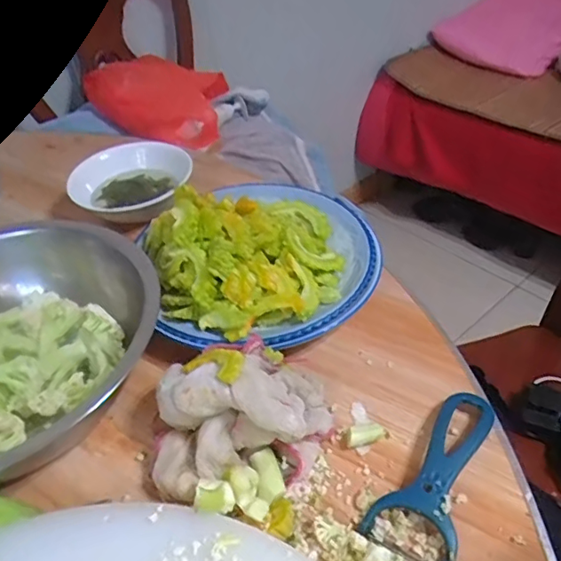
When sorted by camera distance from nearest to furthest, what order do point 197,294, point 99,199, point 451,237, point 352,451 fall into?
point 352,451, point 197,294, point 99,199, point 451,237

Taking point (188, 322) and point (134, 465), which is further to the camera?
point (188, 322)

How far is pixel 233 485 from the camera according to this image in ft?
1.191

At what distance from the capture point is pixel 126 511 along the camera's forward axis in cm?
35.5

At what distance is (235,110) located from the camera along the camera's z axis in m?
1.047

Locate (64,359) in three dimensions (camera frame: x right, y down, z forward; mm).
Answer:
(-184, 68, 464)

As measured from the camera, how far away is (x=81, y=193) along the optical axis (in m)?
0.629

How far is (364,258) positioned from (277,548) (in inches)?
11.13

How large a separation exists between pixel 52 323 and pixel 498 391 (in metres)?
0.614

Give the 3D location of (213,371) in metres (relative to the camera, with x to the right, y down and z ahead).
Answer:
(-0.047, 0.064, 0.386)

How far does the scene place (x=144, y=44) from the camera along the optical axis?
3.863ft

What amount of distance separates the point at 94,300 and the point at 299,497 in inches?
9.90

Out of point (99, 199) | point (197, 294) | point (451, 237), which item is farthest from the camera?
point (451, 237)

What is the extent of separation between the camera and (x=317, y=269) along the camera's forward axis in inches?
19.90

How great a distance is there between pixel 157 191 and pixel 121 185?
51 mm

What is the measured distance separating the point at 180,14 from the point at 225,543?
1.058 m

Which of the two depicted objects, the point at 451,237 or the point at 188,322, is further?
the point at 451,237

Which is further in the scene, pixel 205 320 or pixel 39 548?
pixel 205 320

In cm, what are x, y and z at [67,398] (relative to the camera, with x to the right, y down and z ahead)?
(-17.0, 9.4, 43.5)

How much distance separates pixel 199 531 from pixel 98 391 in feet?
0.456

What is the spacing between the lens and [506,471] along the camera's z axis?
1.275 feet

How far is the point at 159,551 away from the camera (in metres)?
0.334

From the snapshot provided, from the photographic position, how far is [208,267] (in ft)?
1.536
